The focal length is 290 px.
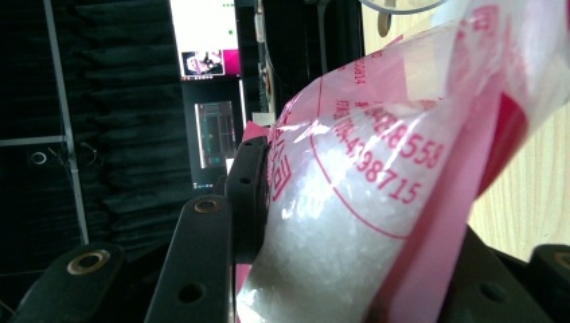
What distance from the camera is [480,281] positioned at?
0.185ft

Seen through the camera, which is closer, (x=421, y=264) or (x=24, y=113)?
(x=421, y=264)

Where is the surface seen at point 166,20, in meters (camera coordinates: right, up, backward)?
(-0.953, 1.127, -2.320)

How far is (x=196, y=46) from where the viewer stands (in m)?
2.01

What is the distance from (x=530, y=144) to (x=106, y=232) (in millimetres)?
2915

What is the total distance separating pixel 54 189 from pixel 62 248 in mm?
525

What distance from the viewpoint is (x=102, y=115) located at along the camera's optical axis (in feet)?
7.81

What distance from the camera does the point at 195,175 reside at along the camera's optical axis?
2099mm

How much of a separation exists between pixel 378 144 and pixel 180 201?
2607mm

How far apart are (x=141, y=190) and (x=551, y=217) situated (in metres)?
2.66

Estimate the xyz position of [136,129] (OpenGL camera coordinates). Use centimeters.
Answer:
(-122.9, 26.4, -240.2)

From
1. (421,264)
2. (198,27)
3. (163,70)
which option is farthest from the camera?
(163,70)

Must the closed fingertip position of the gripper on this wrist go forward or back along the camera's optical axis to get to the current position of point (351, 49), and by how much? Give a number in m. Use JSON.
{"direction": "forward", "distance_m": 1.090}

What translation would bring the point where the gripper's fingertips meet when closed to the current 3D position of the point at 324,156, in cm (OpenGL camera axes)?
(0.0, 0.9, 4.3)

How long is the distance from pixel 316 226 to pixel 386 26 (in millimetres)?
475

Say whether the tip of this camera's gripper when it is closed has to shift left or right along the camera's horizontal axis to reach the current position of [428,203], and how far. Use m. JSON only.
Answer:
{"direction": "right", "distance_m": 0.019}

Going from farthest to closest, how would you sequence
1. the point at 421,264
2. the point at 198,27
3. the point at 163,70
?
the point at 163,70
the point at 198,27
the point at 421,264

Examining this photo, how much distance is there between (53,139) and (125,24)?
3.658ft

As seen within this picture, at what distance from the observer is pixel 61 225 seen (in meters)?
2.48

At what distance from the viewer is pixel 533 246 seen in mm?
245

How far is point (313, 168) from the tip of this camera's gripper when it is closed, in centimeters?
4.1

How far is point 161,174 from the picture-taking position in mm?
2451

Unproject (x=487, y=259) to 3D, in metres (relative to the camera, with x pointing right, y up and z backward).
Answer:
(0.044, -0.021, -0.062)

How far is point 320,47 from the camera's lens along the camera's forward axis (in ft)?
4.81

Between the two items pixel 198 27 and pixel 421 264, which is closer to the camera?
pixel 421 264

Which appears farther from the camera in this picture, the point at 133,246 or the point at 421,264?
the point at 133,246

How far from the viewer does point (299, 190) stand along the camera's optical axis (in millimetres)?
75
